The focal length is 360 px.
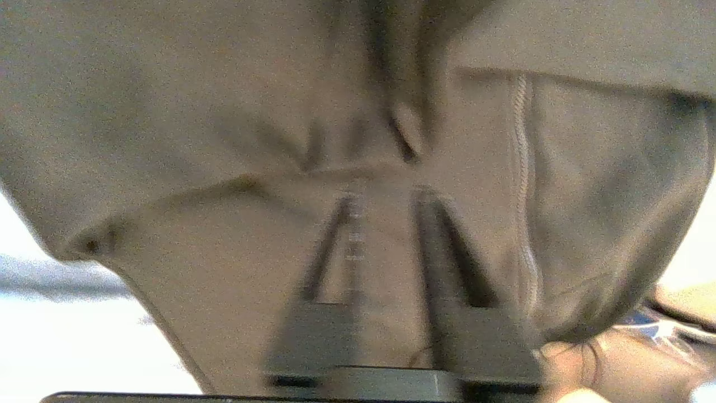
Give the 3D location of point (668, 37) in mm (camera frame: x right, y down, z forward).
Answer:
(229, -125, 266)

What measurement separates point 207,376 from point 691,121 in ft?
1.403

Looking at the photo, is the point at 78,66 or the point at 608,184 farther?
the point at 608,184

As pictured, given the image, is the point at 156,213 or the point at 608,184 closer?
the point at 156,213

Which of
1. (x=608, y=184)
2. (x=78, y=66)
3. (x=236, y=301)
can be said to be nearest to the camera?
(x=78, y=66)

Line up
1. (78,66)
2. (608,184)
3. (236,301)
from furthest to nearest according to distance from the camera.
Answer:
(608,184)
(236,301)
(78,66)

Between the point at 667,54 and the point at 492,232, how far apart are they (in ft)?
0.616

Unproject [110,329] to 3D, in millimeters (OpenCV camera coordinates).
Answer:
(-118, 59, 172)

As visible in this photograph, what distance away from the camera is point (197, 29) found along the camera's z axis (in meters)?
0.160

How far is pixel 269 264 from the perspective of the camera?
0.198 meters

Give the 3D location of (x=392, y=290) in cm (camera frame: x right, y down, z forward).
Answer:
(2.1, 5.2, 22.5)

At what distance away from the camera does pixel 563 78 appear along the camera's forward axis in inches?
9.33

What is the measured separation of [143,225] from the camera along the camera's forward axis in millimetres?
168

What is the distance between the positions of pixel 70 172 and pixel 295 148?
0.097 m

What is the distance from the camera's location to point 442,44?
196mm

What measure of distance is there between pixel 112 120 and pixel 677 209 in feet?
1.433

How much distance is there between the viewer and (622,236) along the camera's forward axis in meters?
0.316

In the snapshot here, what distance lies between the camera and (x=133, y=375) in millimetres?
179

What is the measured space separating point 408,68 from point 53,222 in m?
0.177

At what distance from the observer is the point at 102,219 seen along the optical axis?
152 millimetres

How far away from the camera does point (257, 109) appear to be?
0.589 ft

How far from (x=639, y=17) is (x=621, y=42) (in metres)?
0.028
